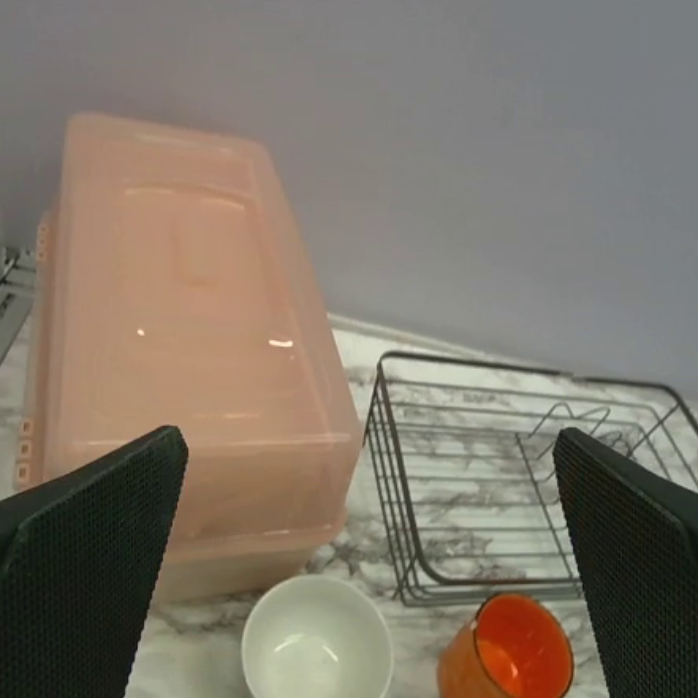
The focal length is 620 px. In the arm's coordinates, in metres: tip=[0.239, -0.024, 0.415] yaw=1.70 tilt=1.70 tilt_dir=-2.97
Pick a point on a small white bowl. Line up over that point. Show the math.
Small white bowl: pixel (318, 656)
Going straight down, the gripper lands: below the picture
Offset right in the picture: about 0.074 m
Offset up in the picture: about 0.116 m
Picture right, in the arm's axes = (cos(yaw), sin(yaw)) = (cos(1.70), sin(1.70)) = (-0.129, 0.992)
Picture up, in the arm's axes = (-sin(yaw), cos(yaw)) = (-0.992, -0.129)
Move = offset right * picture right + offset up * picture up = 0.074 * (-0.129, 0.992) + 0.116 * (-0.992, -0.129) = (-0.125, 0.058) m
Goal = tip + move = (0.239, -0.024) + (-0.125, 0.058) = (0.114, 0.034) m
Distance to move = sqrt((-0.125)^2 + 0.058^2) = 0.138 m
Lined up before the move (within 0.02 m)? 0.138 >= 0.02, so no
